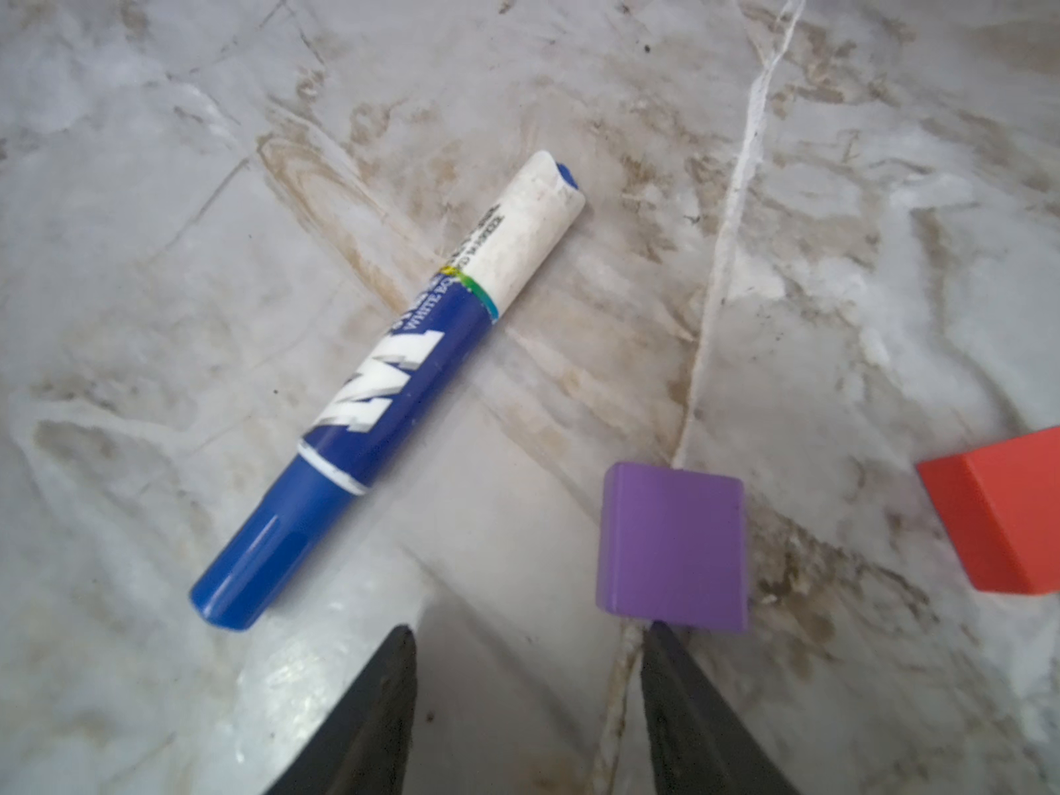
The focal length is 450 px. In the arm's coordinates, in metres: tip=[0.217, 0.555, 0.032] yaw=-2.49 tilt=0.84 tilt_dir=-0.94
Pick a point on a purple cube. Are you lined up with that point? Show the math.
Purple cube: at (674, 547)
Spot straight below the gripper: (524, 643)
Offset right in the image ≈ 0.032 m
Offset up in the image ≈ 0.019 m
Image right, in the arm's axes = (cos(yaw), sin(yaw)) = (cos(-2.49), sin(-2.49)) = (-0.795, -0.606)
Image up, in the arm's axes = (-sin(yaw), cos(yaw)) = (0.606, -0.795)
Move = offset right × image right + offset up × image up = 0.032 × (-0.795, -0.606) + 0.019 × (0.606, -0.795) = (-0.014, -0.034) m
Goal = tip + move = (0.217, 0.555) + (-0.014, -0.034) = (0.203, 0.521) m
Length of the move = √((-0.014)² + (-0.034)²) = 0.037 m
Lined up (within 0.02 m)? 0.037 ≥ 0.02, so no
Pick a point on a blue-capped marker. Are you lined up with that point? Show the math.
Blue-capped marker: at (385, 392)
Spot straight below the gripper: (524, 643)
Offset right in the image ≈ -0.031 m
Offset up in the image ≈ 0.049 m
Image right, in the arm's axes = (cos(yaw), sin(yaw)) = (cos(-2.49), sin(-2.49)) = (-0.795, -0.606)
Image up, in the arm's axes = (-sin(yaw), cos(yaw)) = (0.606, -0.795)
Move = offset right × image right + offset up × image up = -0.031 × (-0.795, -0.606) + 0.049 × (0.606, -0.795) = (0.054, -0.020) m
Goal = tip + move = (0.217, 0.555) + (0.054, -0.020) = (0.271, 0.535) m
Length of the move = √(0.054² + (-0.020)²) = 0.058 m
Lined up (within 0.02 m)? 0.058 ≥ 0.02, so no
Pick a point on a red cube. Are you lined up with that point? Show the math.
Red cube: at (1033, 513)
Spot straight below the gripper: (524, 643)
Offset right in the image ≈ 0.114 m
Offset up in the image ≈ 0.025 m
Image right, in the arm's axes = (cos(yaw), sin(yaw)) = (cos(-2.49), sin(-2.49)) = (-0.795, -0.606)
Image up, in the arm's axes = (-sin(yaw), cos(yaw)) = (0.606, -0.795)
Move = offset right × image right + offset up × image up = 0.114 × (-0.795, -0.606) + 0.025 × (0.606, -0.795) = (-0.075, -0.089) m
Goal = tip + move = (0.217, 0.555) + (-0.075, -0.089) = (0.142, 0.466) m
Length of the move = √((-0.075)² + (-0.089)²) = 0.116 m
Lined up (within 0.02 m)? 0.116 ≥ 0.02, so no
